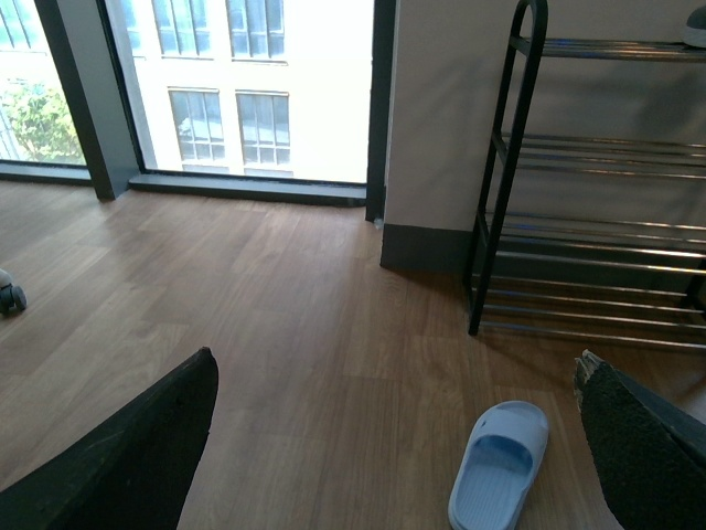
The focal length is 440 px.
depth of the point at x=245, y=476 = 23 inches
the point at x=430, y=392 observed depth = 29 inches
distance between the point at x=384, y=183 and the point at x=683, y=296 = 30 inches
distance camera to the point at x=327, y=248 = 44 inches
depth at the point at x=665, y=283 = 38 inches
